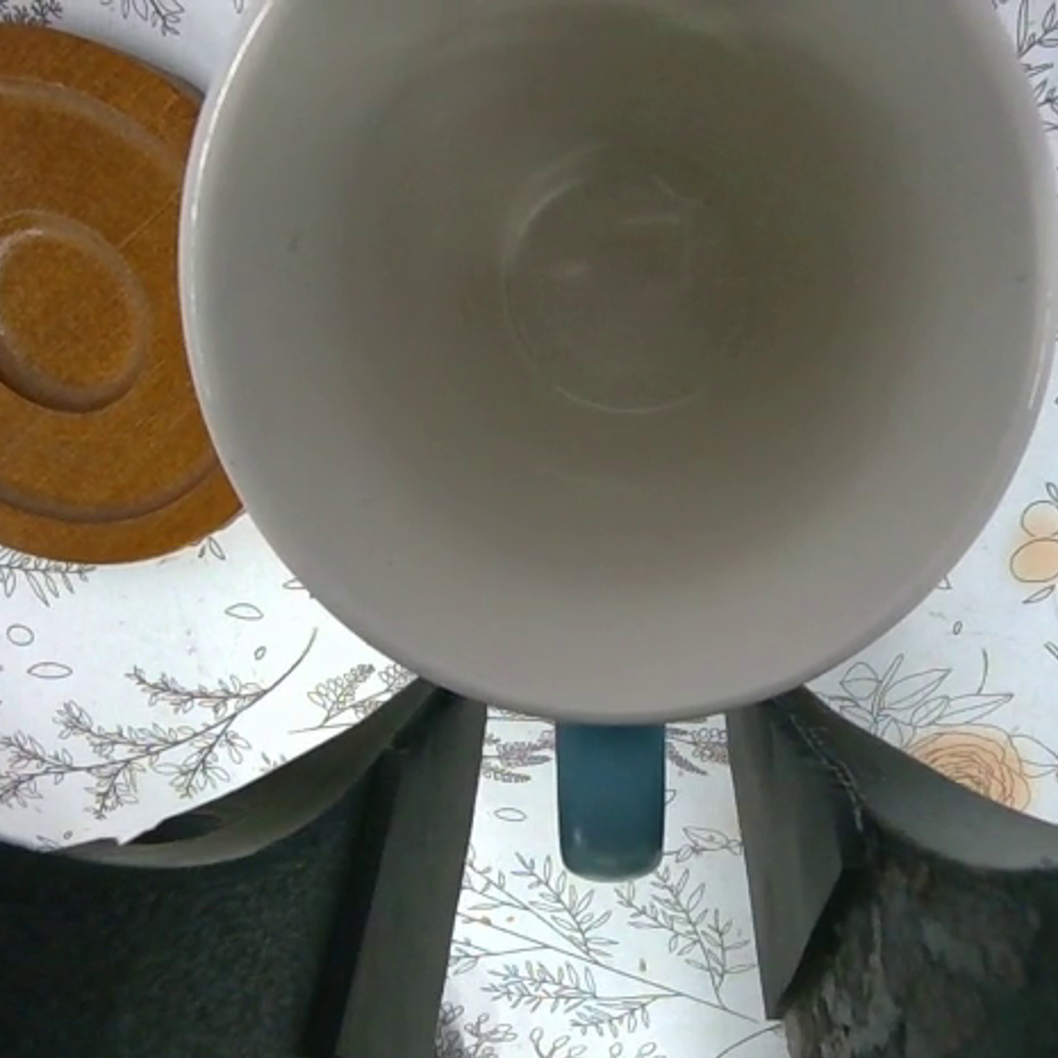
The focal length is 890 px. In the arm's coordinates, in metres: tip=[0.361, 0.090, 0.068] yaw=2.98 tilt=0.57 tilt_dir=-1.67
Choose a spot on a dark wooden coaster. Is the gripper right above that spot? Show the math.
Dark wooden coaster: pixel (37, 415)
Spot straight below the gripper: (604, 667)
Offset right in the picture: about -0.127 m
Offset up in the picture: about 0.034 m
Picture right, in the arm's axes = (cos(yaw), sin(yaw)) = (cos(2.98), sin(2.98)) = (-0.987, 0.161)
Picture up, in the arm's axes = (-sin(yaw), cos(yaw)) = (-0.161, -0.987)
Move = offset right * picture right + offset up * picture up = -0.127 * (-0.987, 0.161) + 0.034 * (-0.161, -0.987) = (0.120, -0.054) m
Target = tip + move = (0.361, 0.090) + (0.120, -0.054) = (0.481, 0.036) m
Distance to move = sqrt(0.120^2 + (-0.054)^2) = 0.132 m
Lined up (within 0.02 m)? 0.132 >= 0.02, so no
